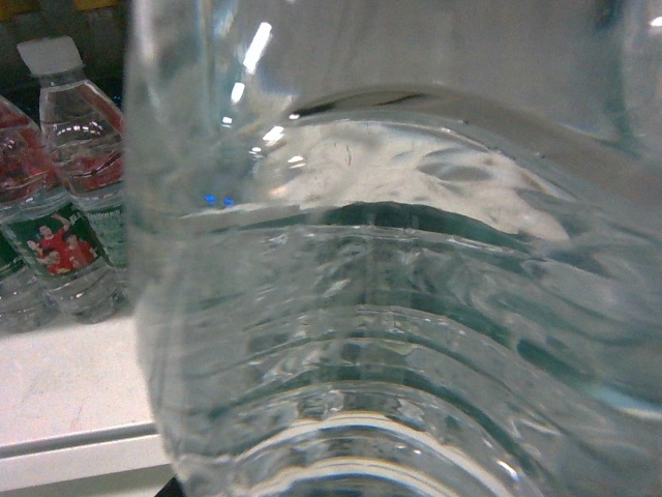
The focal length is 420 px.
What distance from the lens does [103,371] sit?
34.1cm

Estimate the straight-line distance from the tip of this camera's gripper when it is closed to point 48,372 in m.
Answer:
0.359

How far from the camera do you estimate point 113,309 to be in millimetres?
373

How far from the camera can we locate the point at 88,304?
357 mm

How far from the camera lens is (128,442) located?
0.294m

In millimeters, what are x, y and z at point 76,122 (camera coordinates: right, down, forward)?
(-175, -90, 275)

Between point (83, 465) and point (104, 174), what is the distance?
20.8 cm

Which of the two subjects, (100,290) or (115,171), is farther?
(100,290)

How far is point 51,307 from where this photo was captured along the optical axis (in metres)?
0.381

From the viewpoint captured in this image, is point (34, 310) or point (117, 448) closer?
point (117, 448)

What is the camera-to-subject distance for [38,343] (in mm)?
373

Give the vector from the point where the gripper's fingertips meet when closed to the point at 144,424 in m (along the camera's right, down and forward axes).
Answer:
(-0.151, 0.099, 0.200)

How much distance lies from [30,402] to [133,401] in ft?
0.282

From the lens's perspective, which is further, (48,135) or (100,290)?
(100,290)

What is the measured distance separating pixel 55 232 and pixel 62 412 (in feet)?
0.452

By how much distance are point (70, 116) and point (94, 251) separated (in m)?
0.112

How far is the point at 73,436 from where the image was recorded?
0.299 m

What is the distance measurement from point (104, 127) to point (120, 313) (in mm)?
181

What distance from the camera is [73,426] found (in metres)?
0.305

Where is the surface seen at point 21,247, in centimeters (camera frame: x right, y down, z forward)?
(-24.1, -0.7, 31.3)

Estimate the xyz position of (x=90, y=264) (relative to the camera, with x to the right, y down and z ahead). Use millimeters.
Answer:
(-204, 6, 340)

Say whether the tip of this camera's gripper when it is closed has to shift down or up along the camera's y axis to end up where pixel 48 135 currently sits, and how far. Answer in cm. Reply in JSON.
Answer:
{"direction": "up", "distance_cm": 10.6}

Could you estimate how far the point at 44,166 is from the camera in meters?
0.292

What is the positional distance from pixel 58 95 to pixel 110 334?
0.670 ft
